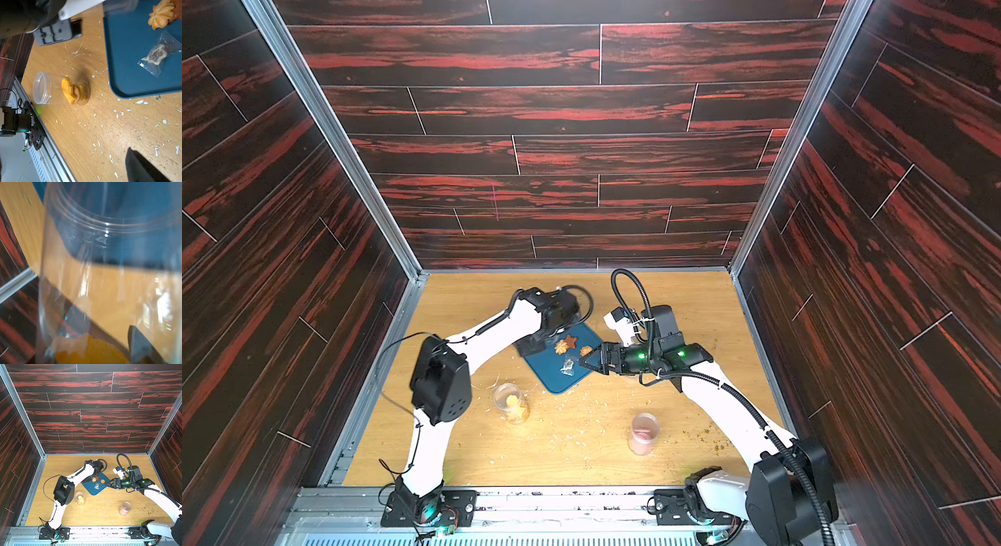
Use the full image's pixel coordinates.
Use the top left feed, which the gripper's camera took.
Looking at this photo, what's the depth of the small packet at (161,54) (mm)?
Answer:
244 millimeters
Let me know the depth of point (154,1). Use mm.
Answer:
275 millimeters
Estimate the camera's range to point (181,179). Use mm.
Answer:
237 millimeters
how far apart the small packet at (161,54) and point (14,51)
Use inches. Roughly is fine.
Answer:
25 inches
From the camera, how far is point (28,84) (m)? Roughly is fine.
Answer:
0.59 meters
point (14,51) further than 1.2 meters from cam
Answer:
No
